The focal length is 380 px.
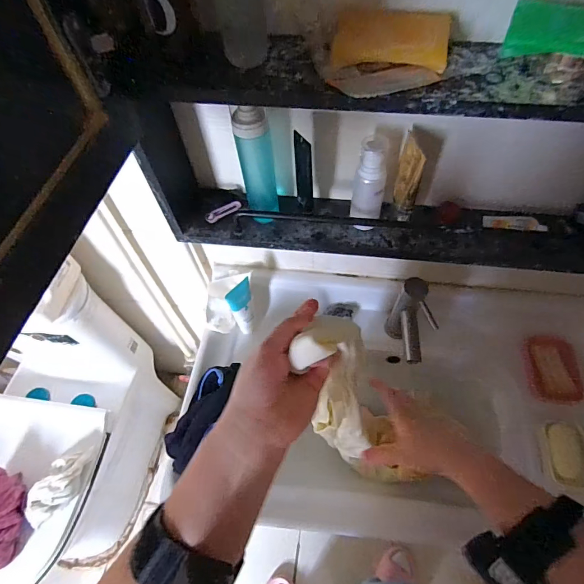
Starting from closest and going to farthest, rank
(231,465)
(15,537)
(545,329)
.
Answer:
1. (231,465)
2. (545,329)
3. (15,537)

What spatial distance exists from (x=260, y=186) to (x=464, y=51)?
0.949 ft

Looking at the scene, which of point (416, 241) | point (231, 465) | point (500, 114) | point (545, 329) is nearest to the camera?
point (231, 465)

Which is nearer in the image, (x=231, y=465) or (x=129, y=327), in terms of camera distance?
(x=231, y=465)

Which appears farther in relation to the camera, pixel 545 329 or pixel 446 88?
pixel 545 329

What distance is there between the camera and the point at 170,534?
261 millimetres

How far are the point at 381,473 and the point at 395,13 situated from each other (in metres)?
0.721

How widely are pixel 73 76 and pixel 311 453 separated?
791 millimetres

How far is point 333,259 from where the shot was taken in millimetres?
797

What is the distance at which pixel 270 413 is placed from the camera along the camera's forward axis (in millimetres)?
282

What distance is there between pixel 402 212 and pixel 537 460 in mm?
548

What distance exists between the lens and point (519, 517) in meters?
0.348

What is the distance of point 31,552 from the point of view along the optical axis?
89.1cm

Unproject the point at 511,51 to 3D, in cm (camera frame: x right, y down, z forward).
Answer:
(19.9, -21.6, 33.5)

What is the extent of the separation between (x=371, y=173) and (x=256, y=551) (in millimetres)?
1241

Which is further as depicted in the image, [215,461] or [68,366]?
[68,366]

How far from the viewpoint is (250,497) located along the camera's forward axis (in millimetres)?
278

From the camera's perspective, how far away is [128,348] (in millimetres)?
1102

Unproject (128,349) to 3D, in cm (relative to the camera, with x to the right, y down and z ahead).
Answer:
(-46.8, 16.6, 110.3)

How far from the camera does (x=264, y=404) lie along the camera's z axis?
0.928 feet

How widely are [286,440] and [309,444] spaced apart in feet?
2.037

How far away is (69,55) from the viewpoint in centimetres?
32.8

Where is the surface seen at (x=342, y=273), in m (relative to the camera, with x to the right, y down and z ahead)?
(0.111, -0.040, 0.805)
